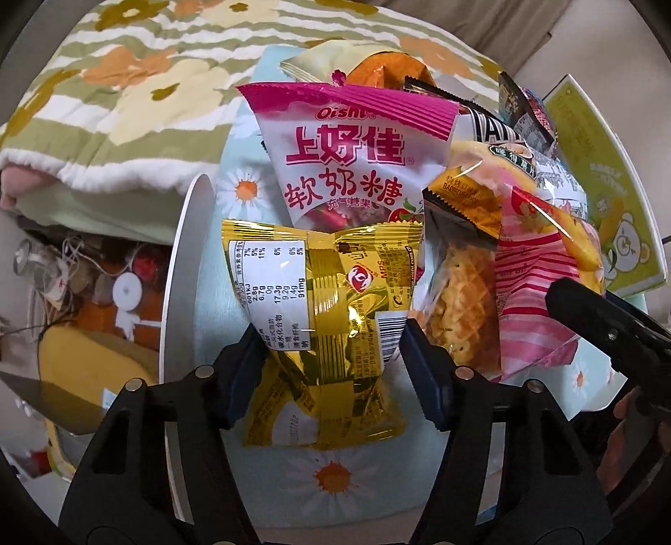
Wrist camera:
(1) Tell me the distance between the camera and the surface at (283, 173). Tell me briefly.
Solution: About 118 mm from the camera.
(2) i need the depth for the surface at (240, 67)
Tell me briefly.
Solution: It's roughly 430 mm from the lens.
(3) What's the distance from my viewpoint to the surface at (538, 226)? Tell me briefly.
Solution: 96 mm, roughly.
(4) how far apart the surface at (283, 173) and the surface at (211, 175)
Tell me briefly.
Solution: Somewhere around 278 mm.
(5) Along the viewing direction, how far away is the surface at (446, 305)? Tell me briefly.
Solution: 137 mm.
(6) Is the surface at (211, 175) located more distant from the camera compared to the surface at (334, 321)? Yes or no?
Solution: Yes
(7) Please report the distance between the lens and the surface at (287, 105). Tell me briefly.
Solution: Roughly 97 mm from the viewpoint.
